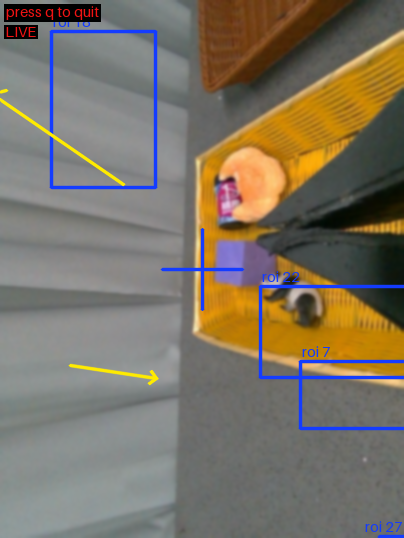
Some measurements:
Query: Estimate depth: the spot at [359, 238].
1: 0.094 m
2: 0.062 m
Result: 2
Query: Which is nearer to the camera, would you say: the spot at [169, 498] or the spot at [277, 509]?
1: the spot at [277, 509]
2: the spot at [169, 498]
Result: 1
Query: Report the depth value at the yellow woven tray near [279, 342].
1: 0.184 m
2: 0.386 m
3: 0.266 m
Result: 2
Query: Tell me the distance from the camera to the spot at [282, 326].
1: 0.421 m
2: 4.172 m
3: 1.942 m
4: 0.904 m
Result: 1
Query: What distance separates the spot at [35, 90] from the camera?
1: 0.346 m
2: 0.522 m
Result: 2
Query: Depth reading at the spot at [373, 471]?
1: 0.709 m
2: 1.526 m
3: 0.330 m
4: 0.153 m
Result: 3
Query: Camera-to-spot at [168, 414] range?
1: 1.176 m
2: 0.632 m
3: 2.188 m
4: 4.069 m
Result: 2
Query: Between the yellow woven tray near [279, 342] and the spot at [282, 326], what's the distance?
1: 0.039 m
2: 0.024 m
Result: 1
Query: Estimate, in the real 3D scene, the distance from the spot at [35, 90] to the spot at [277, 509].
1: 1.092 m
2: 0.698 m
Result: 2
